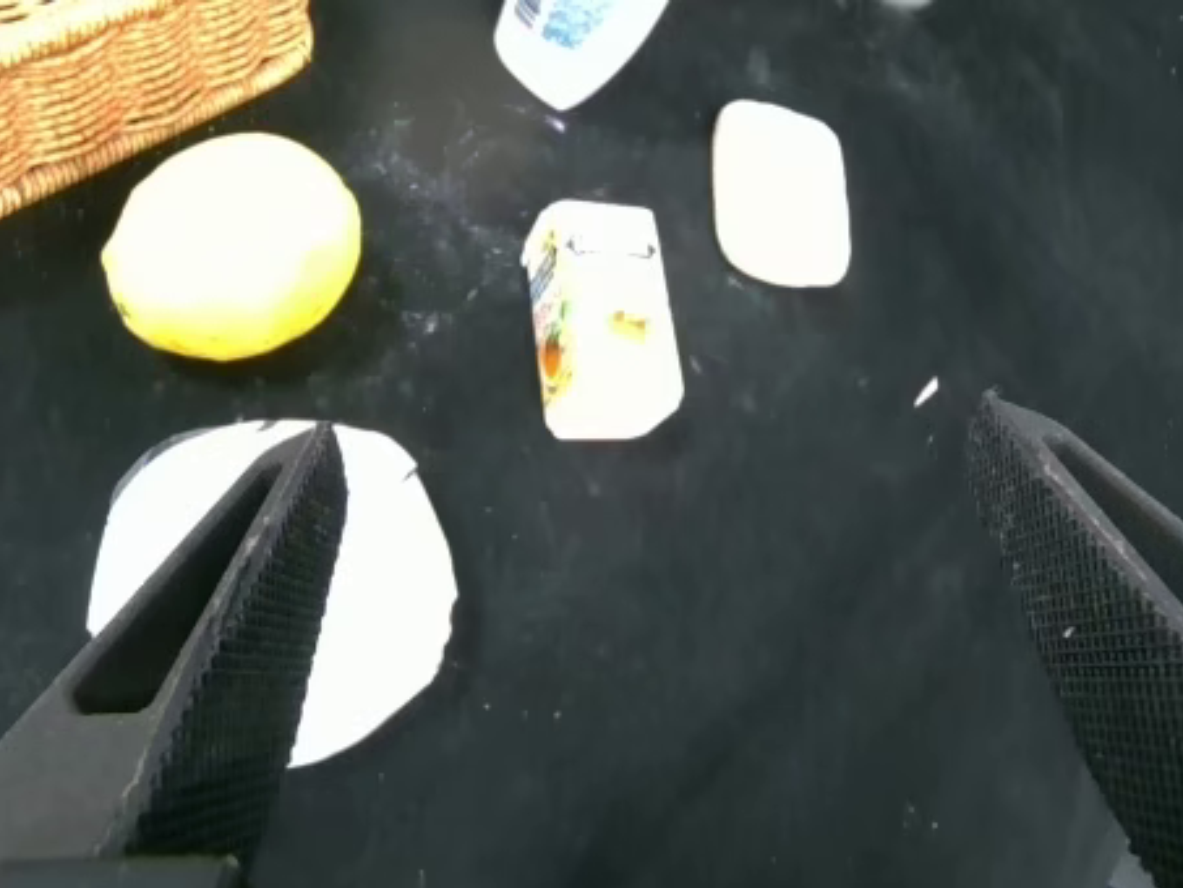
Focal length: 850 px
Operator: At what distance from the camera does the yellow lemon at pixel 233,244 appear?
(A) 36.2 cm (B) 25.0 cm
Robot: (B)
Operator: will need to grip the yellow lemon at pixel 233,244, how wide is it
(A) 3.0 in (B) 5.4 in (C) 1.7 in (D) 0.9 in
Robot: (A)
